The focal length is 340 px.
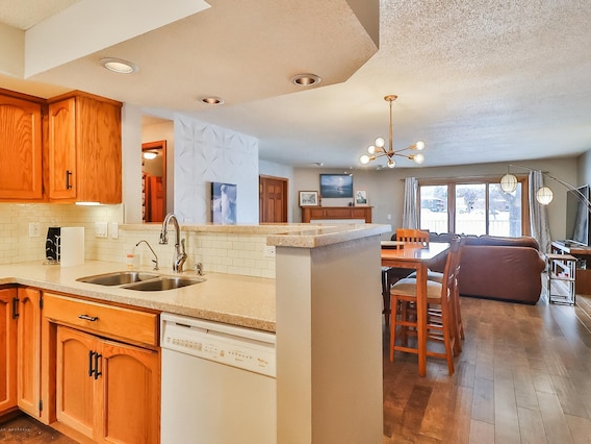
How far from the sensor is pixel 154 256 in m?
2.30

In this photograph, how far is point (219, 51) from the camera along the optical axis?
61.3 inches

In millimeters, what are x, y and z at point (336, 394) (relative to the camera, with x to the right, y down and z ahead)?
(147, 614, 1197)

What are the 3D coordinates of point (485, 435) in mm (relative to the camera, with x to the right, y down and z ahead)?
(1064, 1191, 1863)

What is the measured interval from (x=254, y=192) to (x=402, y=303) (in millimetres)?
2755

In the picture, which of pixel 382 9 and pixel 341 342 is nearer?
pixel 341 342

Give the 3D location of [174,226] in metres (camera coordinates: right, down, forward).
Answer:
(-0.77, 0.03, 2.15)

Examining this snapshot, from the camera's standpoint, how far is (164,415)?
140 cm

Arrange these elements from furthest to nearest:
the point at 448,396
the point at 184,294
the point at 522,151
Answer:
the point at 522,151, the point at 448,396, the point at 184,294

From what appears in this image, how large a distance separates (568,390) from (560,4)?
2447mm

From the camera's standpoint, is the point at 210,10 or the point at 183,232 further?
the point at 183,232

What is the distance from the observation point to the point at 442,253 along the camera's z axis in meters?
3.24

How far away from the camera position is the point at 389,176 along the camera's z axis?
28.9ft

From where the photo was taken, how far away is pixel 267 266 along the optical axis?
185 centimetres

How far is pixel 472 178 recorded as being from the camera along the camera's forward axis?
25.9 ft

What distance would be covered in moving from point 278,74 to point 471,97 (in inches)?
97.0

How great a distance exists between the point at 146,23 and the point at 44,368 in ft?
6.02

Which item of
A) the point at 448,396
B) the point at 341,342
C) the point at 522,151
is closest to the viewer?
the point at 341,342

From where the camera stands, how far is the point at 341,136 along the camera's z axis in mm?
5077

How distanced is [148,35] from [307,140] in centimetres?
399

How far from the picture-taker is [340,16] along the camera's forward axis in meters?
1.27

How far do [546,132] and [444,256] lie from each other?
2.66m

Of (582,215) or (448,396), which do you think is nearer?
(448,396)
